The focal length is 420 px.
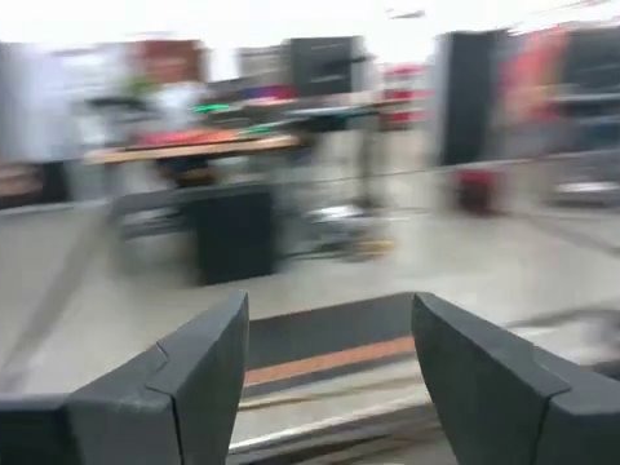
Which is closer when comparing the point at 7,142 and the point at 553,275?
the point at 553,275

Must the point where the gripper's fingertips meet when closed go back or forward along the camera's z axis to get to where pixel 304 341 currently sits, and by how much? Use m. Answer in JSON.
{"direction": "forward", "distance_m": 1.833}

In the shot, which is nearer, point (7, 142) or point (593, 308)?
point (593, 308)

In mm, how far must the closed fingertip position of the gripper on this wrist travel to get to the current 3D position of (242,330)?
26

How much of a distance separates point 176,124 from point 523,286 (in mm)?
2454

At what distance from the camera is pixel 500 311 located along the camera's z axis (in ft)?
7.007

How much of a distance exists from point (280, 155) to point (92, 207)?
237.4 centimetres

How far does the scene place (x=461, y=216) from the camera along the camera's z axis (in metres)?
3.553

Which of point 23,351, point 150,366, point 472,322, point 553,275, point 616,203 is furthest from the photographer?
point 616,203

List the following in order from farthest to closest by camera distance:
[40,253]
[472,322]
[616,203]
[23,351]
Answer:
[616,203] > [40,253] > [23,351] > [472,322]

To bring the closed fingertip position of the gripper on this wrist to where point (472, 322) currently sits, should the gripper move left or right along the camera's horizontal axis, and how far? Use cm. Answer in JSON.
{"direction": "right", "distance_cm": 2.7}

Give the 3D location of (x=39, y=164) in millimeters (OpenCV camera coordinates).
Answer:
(-2616, -656, 3923)

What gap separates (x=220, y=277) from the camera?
98.79 inches

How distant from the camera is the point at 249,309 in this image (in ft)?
7.353

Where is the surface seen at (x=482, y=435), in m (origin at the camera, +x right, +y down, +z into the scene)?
(0.031, 0.037, 0.076)

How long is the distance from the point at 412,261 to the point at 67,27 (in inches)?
143.23

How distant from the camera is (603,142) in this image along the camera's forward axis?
3.634 meters

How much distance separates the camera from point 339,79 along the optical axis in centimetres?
309.5

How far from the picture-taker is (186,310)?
7.352 ft

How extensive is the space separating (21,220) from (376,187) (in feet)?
10.773

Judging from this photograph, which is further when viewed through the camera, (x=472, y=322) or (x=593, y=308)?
(x=593, y=308)

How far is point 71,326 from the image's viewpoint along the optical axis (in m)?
2.110

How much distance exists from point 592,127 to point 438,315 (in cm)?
435.9

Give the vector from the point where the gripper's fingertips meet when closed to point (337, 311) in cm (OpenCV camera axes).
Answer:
(13.6, 39.3, 207.7)

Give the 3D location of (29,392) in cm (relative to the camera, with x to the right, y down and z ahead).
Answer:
(-115.1, 65.3, 164.9)

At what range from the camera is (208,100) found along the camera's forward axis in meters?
3.044

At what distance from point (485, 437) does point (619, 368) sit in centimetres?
50.0
